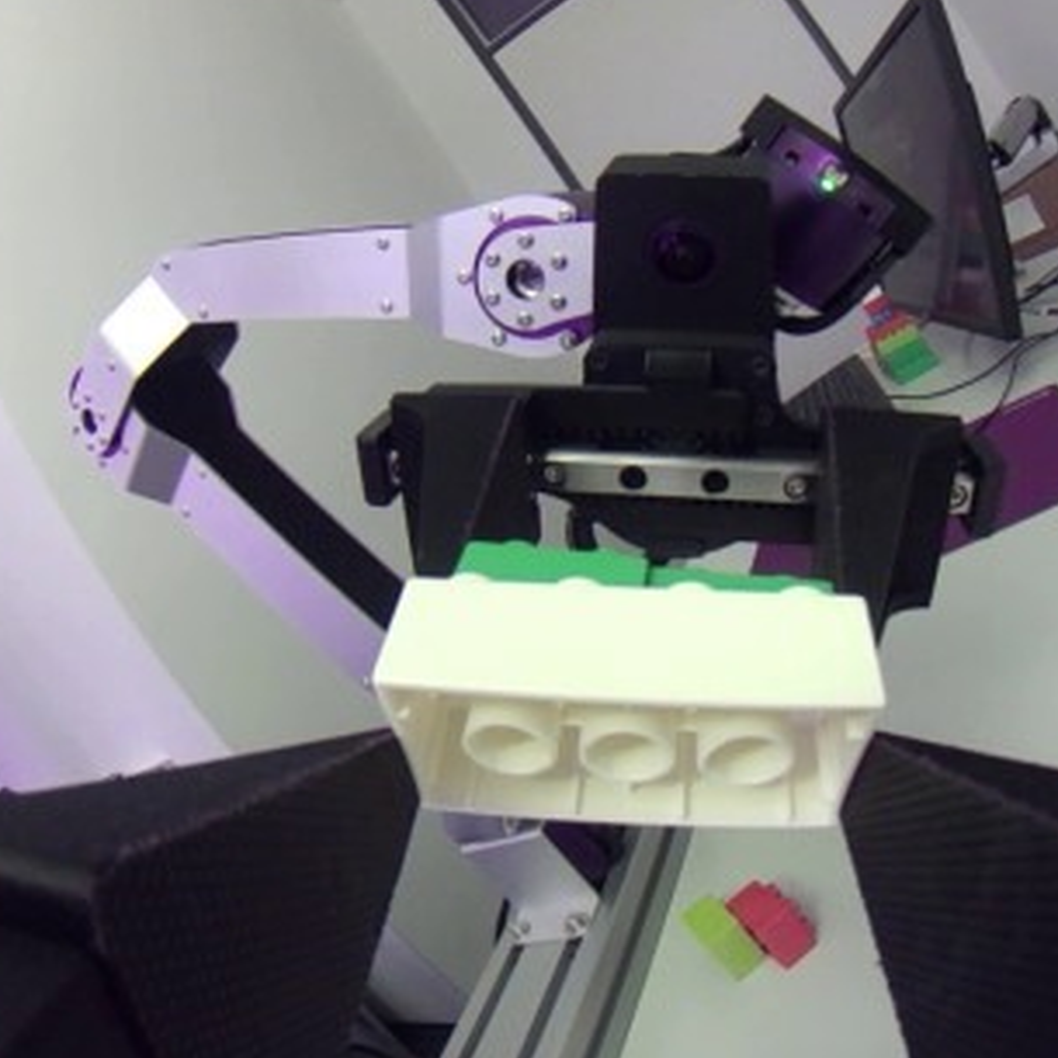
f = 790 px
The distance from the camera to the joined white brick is 0.094 m.
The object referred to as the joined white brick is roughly 0.065 m long.
